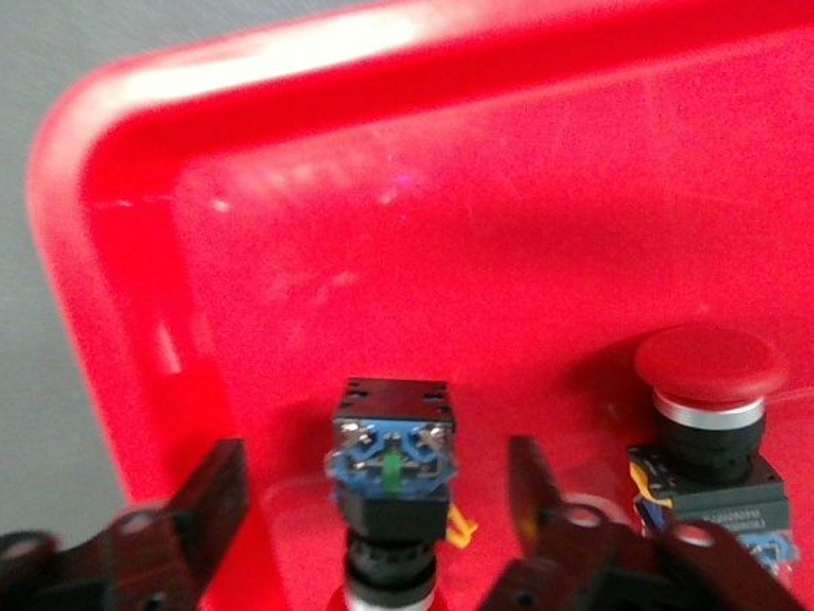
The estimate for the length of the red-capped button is 0.043 m.
